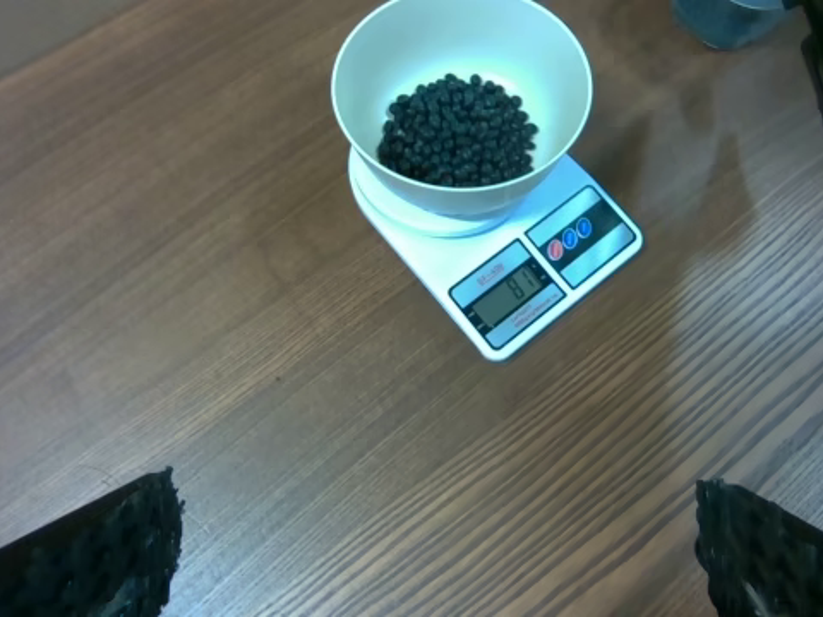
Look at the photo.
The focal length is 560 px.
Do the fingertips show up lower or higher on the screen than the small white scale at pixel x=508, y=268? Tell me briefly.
In the photo, the fingertips appear lower than the small white scale at pixel x=508, y=268.
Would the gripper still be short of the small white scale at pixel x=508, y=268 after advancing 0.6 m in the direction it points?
No
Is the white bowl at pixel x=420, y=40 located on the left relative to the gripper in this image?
Yes
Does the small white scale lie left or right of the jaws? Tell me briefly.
right
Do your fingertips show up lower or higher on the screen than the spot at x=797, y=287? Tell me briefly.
The fingertips are lower in the frame.
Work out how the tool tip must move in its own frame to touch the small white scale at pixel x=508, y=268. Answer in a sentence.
It's 0.041 m to the right, 0.076 m down and 0.300 m forward in the gripper's frame.
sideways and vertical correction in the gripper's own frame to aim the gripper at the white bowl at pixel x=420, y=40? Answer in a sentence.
The alignment correction needed for the white bowl at pixel x=420, y=40 in the gripper frame is 0.021 m to the left and 0.071 m up.
